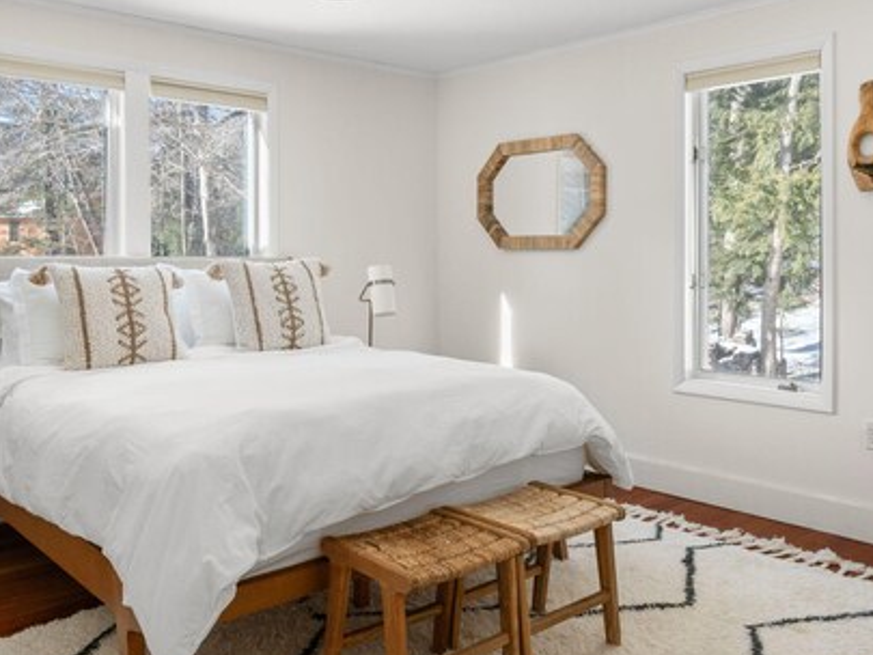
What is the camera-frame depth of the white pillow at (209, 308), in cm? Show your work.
Edge pixels: (203, 270), (216, 346)
Physical size across the view ≈ 36.5 cm
Size in the image = sqrt((216 - 203)^2 + (346 - 270)^2) = 77 px
Focal length ≈ 830 px
Distance = focal length * physical size / size in the image = 830 * 36.5 / 77 = 393.4 cm
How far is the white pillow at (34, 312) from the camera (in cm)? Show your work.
Edge pixels: (28, 272), (35, 366)
Physical size across the view ≈ 38.6 cm
Size in the image = sqrt((35 - 28)^2 + (366 - 272)^2) = 94 px
Distance = focal length * physical size / size in the image = 830 * 38.6 / 94 = 340.8 cm
